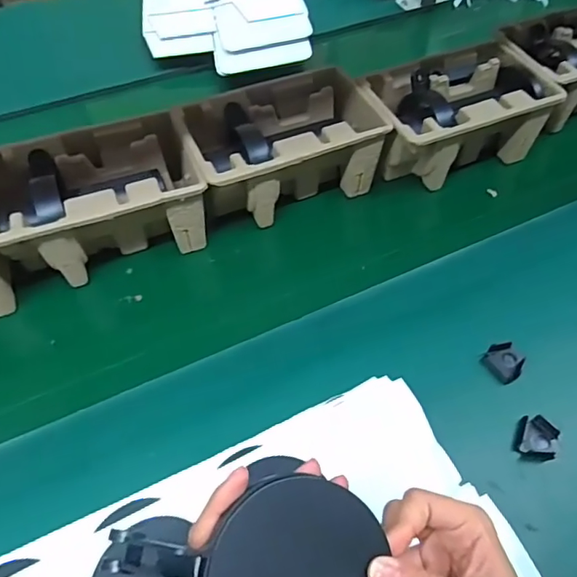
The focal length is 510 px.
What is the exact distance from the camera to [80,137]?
578 mm

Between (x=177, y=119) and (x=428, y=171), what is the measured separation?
0.314 m

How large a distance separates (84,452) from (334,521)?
0.299m

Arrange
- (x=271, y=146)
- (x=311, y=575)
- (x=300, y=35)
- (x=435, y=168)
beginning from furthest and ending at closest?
(x=300, y=35) → (x=435, y=168) → (x=271, y=146) → (x=311, y=575)

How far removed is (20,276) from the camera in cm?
58.4

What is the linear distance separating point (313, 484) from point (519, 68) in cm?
61.9

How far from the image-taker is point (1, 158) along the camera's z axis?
541mm

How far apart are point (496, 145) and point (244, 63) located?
1.321 feet

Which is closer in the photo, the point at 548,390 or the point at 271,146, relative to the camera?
the point at 548,390

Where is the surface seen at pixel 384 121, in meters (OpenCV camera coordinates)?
(0.112, -0.195, 0.580)

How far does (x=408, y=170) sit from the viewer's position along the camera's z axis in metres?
0.665

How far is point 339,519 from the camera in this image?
0.271 metres

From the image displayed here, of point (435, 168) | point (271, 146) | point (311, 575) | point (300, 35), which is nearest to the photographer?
point (311, 575)

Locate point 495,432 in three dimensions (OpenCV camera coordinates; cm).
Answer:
(19.4, 13.4, 47.3)

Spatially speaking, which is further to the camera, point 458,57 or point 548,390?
point 458,57

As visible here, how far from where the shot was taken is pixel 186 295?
0.626 m

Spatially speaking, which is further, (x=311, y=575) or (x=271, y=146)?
(x=271, y=146)

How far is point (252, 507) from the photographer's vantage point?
0.263 m

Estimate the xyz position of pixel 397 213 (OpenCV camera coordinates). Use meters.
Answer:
(0.148, -0.102, 0.678)

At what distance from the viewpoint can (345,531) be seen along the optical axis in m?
0.269

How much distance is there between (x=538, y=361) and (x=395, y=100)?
0.371 m

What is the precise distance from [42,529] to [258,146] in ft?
1.401

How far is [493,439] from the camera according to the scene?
470mm
